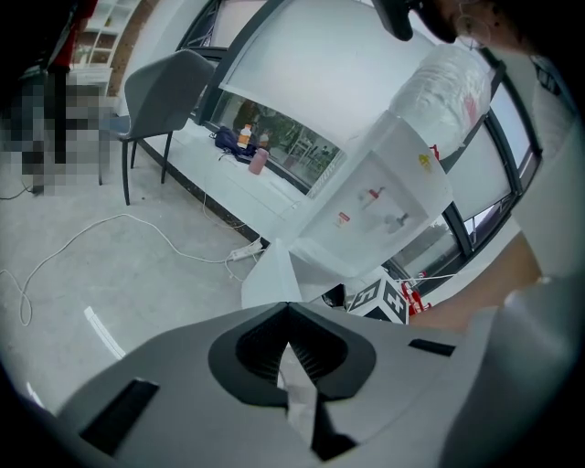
Question: Taking depth into account, what's the distance between the point at 380,156 and the point at 295,226, in centimetres? Digits only.
Answer: 27.1

Question: Taking depth into account, what's the distance between the point at 217,270 and the point at 354,240, in centimetres? Digits only.
Answer: 64.2

Question: Taking depth into account, what's the distance between the point at 187,238 and the point at 274,214, in centimetres? Digits only.
Answer: 50.8

Question: depth from camera for the point at 295,226
Use centimetres. Digits only.
Answer: 38.9

Question: Estimate how far from the lens the point at 182,156 is. Use centimetres. Digits only.
Answer: 76.4

Question: Figure out the depth difference between the point at 217,270 and the closer point at 354,240
Use centimetres. Digits only.
Answer: 25.8

Question: depth of the point at 274,214
Use centimetres. Digits only.
Answer: 76.4

